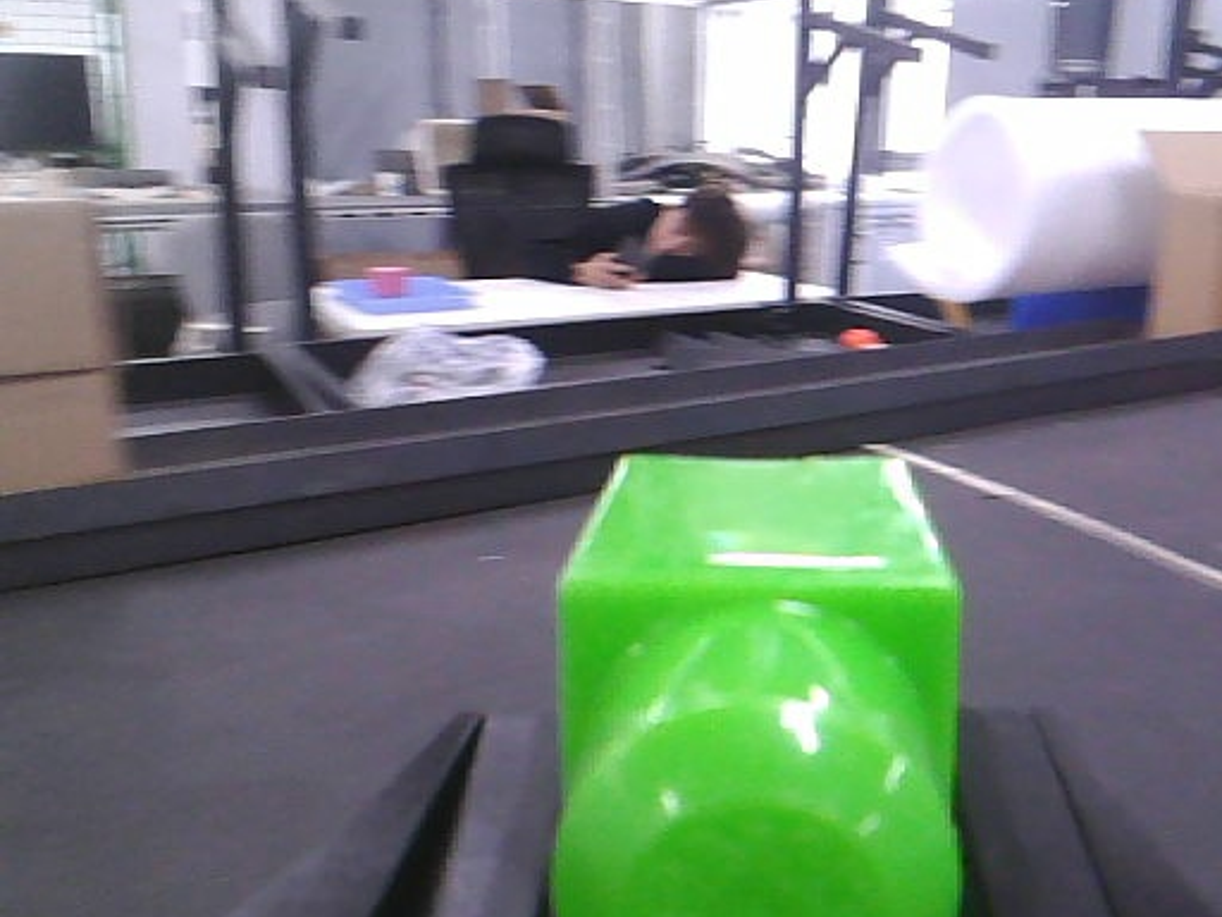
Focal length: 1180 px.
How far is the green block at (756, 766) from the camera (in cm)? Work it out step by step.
Actual span: about 3.1 cm
Endpoints: (562, 766), (955, 766)
Span in pixels = 955 - 562 = 393 px
Depth = focal length * actual span / span in pixels = 1180 * 3.1 / 393 = 9.3 cm
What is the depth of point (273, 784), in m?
0.693
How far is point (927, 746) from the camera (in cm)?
9.2
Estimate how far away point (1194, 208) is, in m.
1.748
